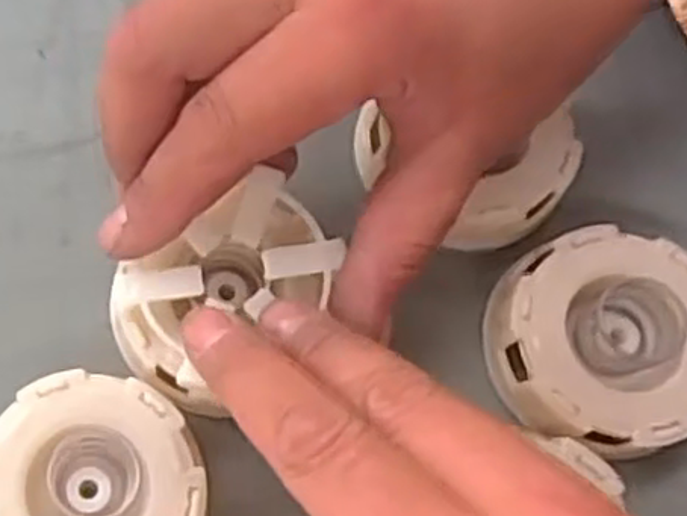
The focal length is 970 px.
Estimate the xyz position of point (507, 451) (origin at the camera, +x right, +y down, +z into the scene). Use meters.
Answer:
(0.031, 0.038, 0.201)

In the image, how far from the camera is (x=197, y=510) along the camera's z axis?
249 mm

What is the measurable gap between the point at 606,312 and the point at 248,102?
13.0 centimetres

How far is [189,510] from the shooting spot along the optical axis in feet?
0.815

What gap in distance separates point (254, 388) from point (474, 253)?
0.112 meters

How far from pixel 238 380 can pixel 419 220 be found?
0.210 feet

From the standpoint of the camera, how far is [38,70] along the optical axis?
0.303 m

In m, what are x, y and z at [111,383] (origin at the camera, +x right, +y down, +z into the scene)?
(-0.062, 0.034, 0.252)

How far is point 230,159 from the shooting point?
0.227 meters

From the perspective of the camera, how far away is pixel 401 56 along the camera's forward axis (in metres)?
0.215

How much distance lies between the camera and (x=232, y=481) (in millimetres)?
272

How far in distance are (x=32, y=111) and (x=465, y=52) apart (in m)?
0.146

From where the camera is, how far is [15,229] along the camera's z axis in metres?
0.283

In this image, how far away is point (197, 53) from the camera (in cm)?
22.4

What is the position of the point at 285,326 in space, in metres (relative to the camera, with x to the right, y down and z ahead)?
(-0.015, 0.017, 0.241)

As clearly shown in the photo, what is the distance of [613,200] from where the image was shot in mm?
321
